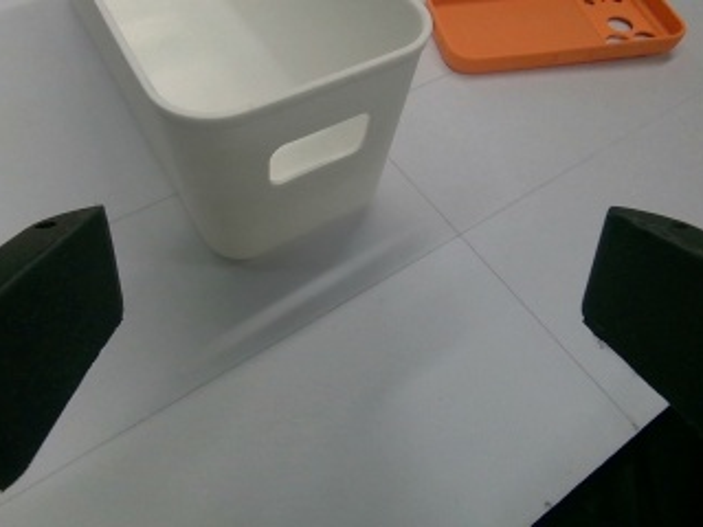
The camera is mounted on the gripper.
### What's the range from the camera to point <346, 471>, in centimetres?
17.5

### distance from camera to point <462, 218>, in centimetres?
23.9

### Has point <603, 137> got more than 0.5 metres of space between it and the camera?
no

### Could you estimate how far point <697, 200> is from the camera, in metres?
0.258

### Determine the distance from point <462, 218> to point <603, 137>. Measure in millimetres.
106

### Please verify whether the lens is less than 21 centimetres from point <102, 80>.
no

